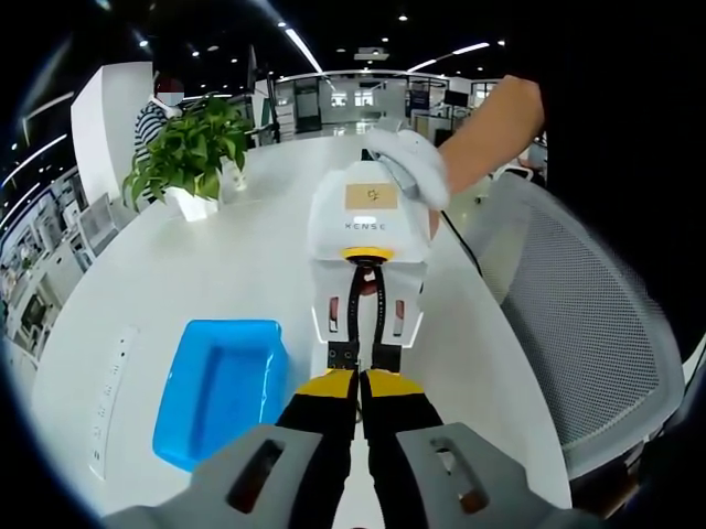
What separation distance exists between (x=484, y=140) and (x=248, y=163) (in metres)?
1.17

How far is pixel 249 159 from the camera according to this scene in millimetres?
1142

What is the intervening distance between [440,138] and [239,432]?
537.5cm

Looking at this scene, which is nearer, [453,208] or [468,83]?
[453,208]

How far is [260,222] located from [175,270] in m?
0.22

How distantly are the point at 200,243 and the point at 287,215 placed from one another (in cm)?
21.9

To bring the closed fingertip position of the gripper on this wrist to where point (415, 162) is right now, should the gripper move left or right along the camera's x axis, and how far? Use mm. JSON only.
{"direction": "right", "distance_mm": 26}

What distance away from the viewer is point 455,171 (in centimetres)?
21.1

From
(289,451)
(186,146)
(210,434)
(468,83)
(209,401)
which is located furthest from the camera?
(468,83)

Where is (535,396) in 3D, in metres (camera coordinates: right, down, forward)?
(0.199, 0.147, 0.172)

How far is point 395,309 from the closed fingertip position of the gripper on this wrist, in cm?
6.1

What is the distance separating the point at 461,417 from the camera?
176 mm

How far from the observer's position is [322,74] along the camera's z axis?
167.27 inches

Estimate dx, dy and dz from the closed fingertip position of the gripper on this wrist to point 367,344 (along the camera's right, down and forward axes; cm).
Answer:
(0.8, 3.1, 13.7)

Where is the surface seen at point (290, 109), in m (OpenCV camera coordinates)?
(-1.724, -4.009, 4.851)

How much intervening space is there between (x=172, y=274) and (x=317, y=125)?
6045 mm

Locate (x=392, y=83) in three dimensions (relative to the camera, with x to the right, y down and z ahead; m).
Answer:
(0.847, -4.478, 4.397)

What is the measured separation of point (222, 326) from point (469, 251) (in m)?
0.40

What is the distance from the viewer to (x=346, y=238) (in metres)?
0.11

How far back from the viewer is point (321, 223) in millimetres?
112

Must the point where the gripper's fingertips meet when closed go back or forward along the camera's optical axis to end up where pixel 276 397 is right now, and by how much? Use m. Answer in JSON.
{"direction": "forward", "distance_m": 0.065}

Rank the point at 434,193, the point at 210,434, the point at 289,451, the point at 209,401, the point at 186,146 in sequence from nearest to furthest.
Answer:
1. the point at 289,451
2. the point at 434,193
3. the point at 210,434
4. the point at 209,401
5. the point at 186,146

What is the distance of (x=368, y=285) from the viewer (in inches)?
7.65

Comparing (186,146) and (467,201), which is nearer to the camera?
(186,146)

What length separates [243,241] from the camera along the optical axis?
0.43m

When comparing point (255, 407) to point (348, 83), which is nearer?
point (255, 407)

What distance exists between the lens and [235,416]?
17.8cm
